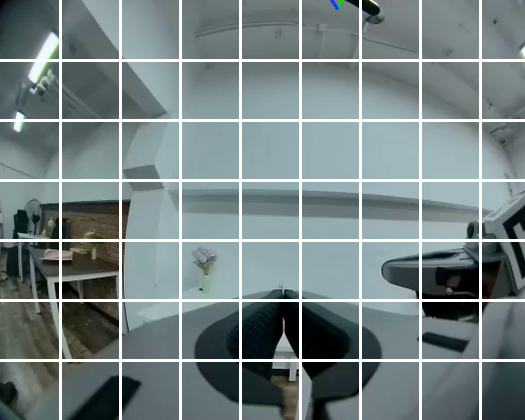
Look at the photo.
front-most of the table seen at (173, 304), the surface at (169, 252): table seen at (173, 304)
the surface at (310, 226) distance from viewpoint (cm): 108
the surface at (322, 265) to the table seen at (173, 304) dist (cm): 97
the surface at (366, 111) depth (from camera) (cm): 104
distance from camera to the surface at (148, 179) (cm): 106
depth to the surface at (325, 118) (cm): 108
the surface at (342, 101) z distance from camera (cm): 110
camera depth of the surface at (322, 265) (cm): 100
